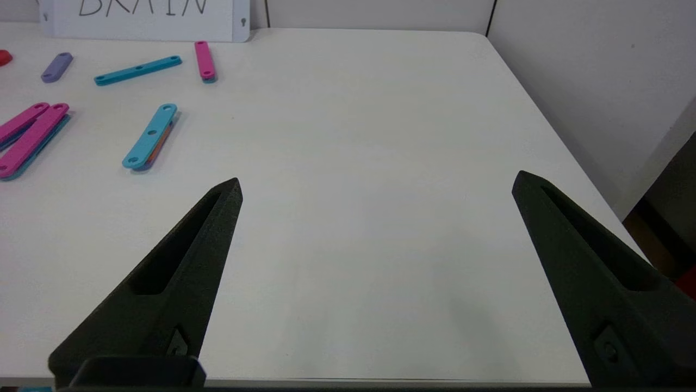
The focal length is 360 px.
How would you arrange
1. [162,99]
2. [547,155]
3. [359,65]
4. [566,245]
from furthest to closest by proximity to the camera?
[359,65]
[162,99]
[547,155]
[566,245]

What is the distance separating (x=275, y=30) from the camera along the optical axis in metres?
0.63

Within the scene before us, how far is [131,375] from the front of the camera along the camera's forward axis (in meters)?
0.06

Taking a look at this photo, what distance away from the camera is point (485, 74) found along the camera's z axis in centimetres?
51.9

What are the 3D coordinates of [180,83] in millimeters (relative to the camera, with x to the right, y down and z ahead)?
(-232, -160, 480)

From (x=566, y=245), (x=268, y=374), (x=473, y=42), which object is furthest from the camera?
(x=473, y=42)

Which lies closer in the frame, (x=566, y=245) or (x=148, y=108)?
(x=566, y=245)

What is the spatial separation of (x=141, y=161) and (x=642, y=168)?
50.5cm

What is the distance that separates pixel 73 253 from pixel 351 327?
0.22 meters

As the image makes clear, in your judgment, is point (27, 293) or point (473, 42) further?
point (473, 42)

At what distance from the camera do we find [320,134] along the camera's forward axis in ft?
1.30

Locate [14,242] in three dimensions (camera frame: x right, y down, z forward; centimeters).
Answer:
(-26.6, 3.3, 27.8)

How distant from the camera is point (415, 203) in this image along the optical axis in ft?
1.04

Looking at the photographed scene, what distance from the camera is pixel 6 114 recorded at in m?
0.42

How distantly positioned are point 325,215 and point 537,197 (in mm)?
208

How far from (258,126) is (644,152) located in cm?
41.3

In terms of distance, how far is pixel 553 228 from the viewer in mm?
104

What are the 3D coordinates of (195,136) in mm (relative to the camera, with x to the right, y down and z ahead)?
(-171, -71, 390)

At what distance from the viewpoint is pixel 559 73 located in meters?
0.47

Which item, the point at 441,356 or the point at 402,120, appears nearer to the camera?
the point at 441,356

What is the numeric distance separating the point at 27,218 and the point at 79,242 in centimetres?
6.5

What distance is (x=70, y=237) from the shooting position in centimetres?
28.2

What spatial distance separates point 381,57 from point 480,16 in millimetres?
226
